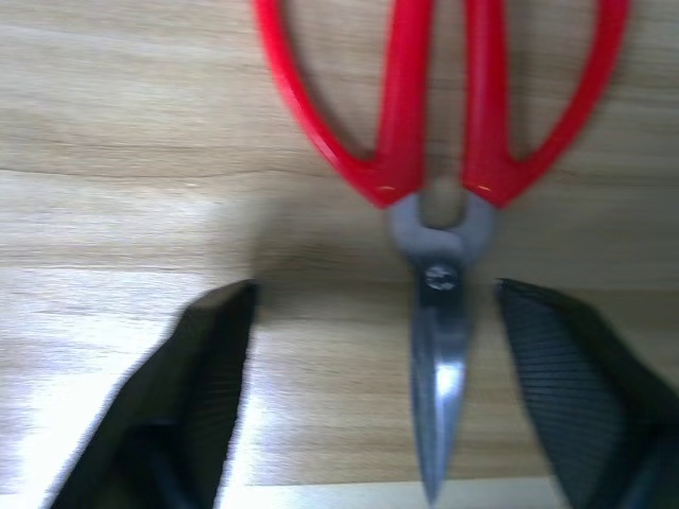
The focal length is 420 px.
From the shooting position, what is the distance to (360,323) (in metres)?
0.108

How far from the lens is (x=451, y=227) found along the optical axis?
10.1cm

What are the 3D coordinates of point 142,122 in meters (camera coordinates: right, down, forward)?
(-0.044, -0.030, 0.093)

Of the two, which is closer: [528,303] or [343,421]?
[528,303]

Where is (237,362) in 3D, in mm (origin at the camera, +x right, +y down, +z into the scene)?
(-20, 21, 83)

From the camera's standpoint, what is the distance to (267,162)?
0.098m

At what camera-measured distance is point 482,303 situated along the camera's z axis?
0.105 metres

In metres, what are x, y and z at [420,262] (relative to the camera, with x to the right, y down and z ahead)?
(0.020, 0.001, 0.102)

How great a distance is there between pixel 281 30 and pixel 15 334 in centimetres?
9.5

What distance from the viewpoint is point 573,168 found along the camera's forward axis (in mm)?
103

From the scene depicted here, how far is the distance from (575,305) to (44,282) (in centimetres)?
11.7

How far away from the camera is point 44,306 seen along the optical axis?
3.92 inches

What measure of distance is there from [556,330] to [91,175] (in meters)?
0.103

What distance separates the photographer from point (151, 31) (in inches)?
3.52

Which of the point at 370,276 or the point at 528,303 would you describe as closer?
the point at 528,303

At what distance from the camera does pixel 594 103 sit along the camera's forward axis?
0.096 m

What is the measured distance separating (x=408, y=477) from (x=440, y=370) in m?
0.038

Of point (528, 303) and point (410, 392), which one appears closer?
point (528, 303)

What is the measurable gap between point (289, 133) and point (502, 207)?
2.11 inches

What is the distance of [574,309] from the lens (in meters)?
0.078
